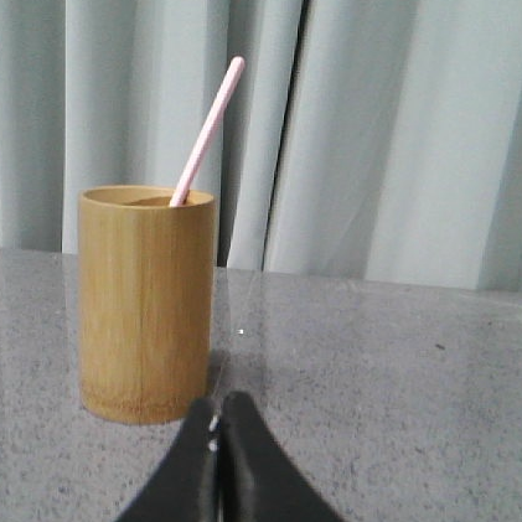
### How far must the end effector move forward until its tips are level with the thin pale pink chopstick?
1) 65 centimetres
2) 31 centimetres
2) 31 centimetres

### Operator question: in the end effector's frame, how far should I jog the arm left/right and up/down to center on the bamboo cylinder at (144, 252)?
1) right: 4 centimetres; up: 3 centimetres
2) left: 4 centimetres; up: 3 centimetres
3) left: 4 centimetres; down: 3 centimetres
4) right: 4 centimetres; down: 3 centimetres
3) left: 4 centimetres; down: 3 centimetres

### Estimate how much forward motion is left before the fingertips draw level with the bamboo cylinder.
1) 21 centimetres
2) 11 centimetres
1) 21 centimetres

